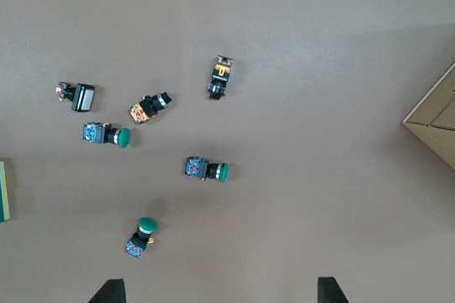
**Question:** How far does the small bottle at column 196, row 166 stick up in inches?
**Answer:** The small bottle at column 196, row 166 rises 1.1 inches from the floor.

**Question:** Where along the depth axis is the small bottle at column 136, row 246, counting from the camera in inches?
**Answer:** Judging by eye, the small bottle at column 136, row 246 is 25.7 inches from the camera.

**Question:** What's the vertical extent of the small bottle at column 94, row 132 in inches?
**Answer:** In this pose, the height of the small bottle at column 94, row 132 is 1.2 inches.

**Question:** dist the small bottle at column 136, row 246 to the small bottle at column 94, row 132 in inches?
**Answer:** Going straight from the small bottle at column 136, row 246 to the small bottle at column 94, row 132 covers 9.3 inches.

